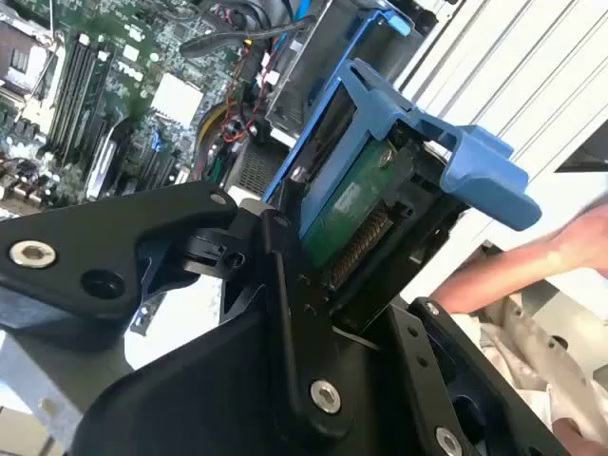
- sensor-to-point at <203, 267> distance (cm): 11.1
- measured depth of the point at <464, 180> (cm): 8.0
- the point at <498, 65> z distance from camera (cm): 41.3
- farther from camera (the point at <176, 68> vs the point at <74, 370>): point at <176, 68>
